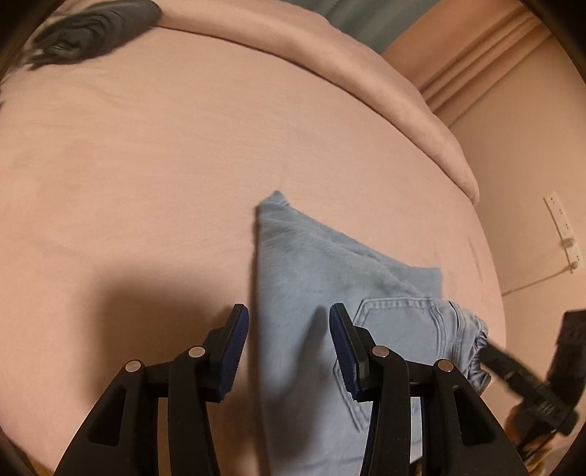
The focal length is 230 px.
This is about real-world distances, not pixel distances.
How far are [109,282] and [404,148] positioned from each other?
1.742ft

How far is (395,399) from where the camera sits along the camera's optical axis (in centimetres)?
4.9

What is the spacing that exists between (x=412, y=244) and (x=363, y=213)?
0.292 ft

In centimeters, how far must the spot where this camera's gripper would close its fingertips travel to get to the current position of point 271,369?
4.1

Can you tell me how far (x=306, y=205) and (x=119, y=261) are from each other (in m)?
0.151

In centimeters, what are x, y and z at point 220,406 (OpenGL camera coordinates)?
(-4.1, -9.0, -9.8)

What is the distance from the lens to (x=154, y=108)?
0.155 m

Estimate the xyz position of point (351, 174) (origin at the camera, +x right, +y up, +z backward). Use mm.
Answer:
(67, 84, -252)

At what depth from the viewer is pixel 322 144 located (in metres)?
0.253

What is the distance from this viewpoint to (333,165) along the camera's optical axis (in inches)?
9.53

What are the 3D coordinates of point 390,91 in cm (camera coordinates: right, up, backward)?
(23.1, 37.1, -41.3)

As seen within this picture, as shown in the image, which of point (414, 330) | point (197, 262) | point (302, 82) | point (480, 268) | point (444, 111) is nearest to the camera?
point (197, 262)

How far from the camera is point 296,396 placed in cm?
10.3

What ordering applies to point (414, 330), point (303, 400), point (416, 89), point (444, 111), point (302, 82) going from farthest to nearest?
point (444, 111), point (416, 89), point (302, 82), point (414, 330), point (303, 400)

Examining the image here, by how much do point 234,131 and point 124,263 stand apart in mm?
153

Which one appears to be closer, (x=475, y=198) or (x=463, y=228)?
(x=463, y=228)

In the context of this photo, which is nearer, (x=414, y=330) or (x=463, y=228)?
(x=414, y=330)

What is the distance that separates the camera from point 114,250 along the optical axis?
0.103m

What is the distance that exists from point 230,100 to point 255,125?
5.1cm

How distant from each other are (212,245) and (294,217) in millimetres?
57

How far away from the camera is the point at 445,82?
830mm

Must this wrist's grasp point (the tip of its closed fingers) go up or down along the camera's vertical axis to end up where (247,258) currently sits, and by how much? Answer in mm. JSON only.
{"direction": "up", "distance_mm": 26}

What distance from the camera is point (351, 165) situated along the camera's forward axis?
0.862ft

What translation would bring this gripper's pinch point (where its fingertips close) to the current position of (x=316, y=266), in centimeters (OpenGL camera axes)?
(1.4, 2.2, -0.7)

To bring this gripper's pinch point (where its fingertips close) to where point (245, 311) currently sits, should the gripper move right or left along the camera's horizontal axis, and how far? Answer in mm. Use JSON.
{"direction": "left", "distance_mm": 23}

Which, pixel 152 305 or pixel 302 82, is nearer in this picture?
pixel 152 305

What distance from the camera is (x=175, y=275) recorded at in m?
0.119
